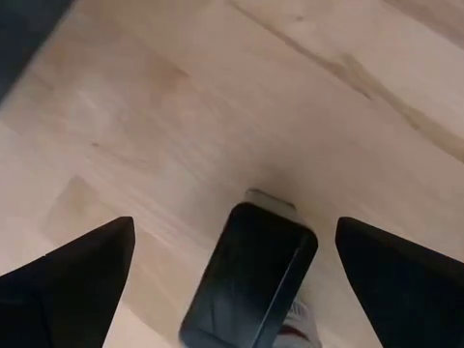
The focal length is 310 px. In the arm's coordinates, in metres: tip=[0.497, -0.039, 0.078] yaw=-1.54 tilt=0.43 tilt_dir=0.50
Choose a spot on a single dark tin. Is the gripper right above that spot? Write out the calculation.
Single dark tin: at (251, 275)
Where the gripper would land: (239, 231)
Error right in the image ≈ 0.005 m
Error up in the image ≈ -0.014 m
Image right, in the arm's axes = (cos(yaw), sin(yaw)) = (cos(-1.54), sin(-1.54)) = (0.031, -1.000)
Image up, in the arm's axes = (-sin(yaw), cos(yaw)) = (1.000, 0.031)
Move = error right · image right + error up · image up = 0.005 · (0.031, -1.000) + (-0.014) · (1.000, 0.031) = (-0.014, -0.005) m
Goal = tip + move = (0.497, -0.039) + (-0.014, -0.005) = (0.483, -0.044) m
Distance to move = √((-0.014)² + (-0.005)²) = 0.015 m
Lined up (within 0.02 m)? 0.015 < 0.02, so yes
